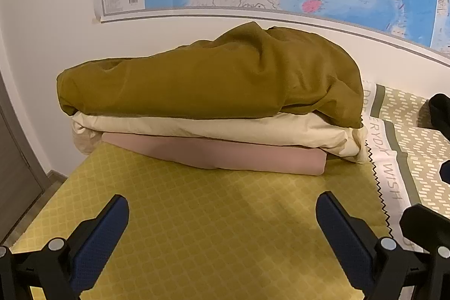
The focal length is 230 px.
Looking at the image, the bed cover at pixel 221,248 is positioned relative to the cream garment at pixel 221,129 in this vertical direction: down.
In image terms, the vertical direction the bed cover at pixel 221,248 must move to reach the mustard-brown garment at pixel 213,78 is up.
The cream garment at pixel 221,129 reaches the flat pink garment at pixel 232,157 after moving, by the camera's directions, 1.3 cm to the right, 3.2 cm down and 1.3 cm forward.
